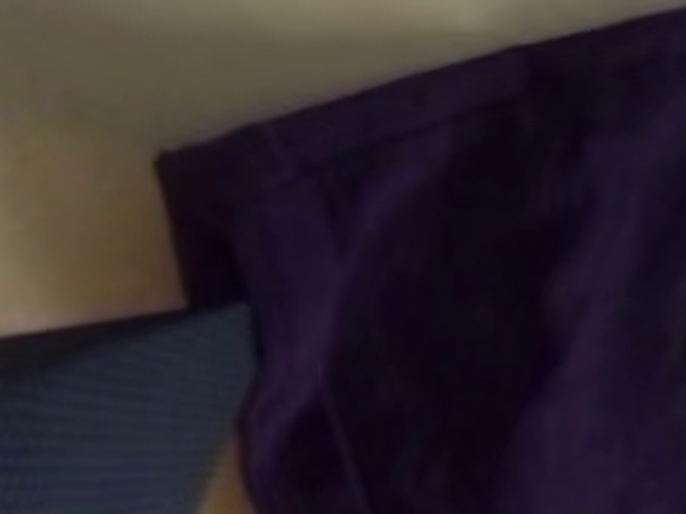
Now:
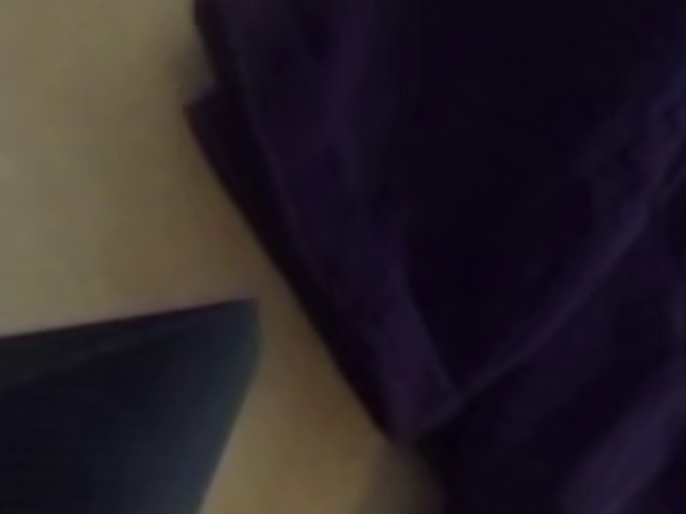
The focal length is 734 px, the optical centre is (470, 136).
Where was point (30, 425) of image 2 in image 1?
on the gripper
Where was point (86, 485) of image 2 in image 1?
on the gripper
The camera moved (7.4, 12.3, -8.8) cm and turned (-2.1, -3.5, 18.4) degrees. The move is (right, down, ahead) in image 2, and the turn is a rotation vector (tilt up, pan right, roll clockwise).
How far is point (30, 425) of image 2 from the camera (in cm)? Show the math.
In image 1: it moves with the camera, so can't triangulate
Depth by eye: about 5.2 cm
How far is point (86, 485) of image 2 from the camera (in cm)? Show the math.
In image 1: it moves with the camera, so can't triangulate
Depth by eye: about 5.9 cm
